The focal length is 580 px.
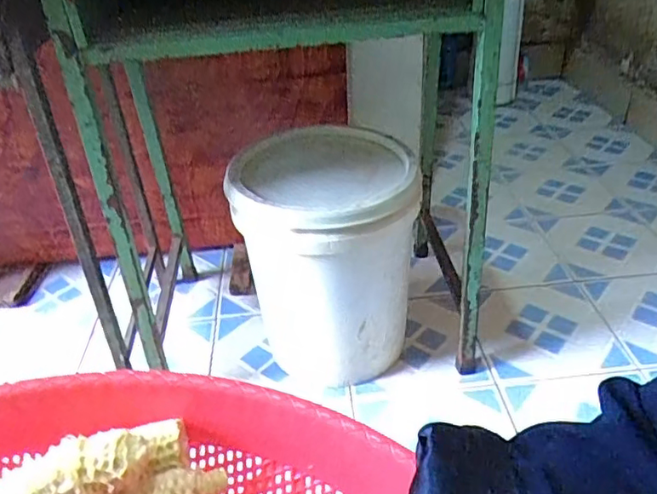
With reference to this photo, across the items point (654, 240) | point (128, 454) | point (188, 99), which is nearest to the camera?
point (128, 454)

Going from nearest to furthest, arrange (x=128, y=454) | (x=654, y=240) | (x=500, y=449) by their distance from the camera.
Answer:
1. (x=500, y=449)
2. (x=128, y=454)
3. (x=654, y=240)

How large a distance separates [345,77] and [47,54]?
56.6cm

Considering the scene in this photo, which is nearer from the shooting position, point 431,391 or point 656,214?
point 431,391

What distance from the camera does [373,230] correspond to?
809 mm

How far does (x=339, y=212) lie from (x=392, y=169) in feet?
0.53

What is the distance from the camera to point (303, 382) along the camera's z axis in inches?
39.71

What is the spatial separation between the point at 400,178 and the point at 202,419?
0.56 meters

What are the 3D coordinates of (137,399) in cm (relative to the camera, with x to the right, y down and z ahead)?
(-12.2, 9.8, 37.0)

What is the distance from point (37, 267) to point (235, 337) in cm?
50.6

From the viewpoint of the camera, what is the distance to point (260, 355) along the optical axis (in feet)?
3.45

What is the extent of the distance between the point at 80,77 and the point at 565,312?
89.7 cm

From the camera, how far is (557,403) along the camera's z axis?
36.61 inches

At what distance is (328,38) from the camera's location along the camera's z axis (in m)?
0.74

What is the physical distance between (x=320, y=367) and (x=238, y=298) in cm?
29.4

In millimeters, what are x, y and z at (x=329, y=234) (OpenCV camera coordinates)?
(2, -17, 788)

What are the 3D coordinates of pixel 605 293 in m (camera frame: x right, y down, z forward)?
(0.536, 0.090, 1.121)

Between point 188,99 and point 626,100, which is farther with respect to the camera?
point 626,100

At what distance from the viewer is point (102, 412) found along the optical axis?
0.37m

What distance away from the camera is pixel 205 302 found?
3.910 feet

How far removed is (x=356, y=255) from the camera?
82.3cm

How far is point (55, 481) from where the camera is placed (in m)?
0.31
